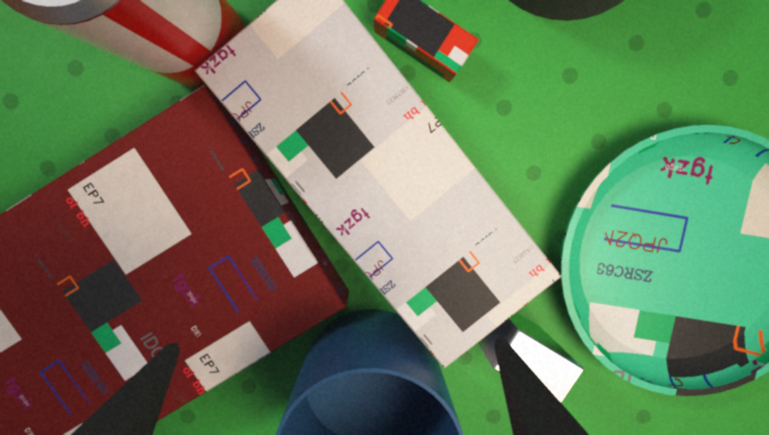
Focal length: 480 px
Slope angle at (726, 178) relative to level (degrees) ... 0
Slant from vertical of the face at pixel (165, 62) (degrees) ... 0
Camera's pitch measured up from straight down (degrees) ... 6
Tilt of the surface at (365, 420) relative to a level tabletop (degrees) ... 0
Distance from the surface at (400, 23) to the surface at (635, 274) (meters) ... 0.20
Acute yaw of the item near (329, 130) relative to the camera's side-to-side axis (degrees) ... 51
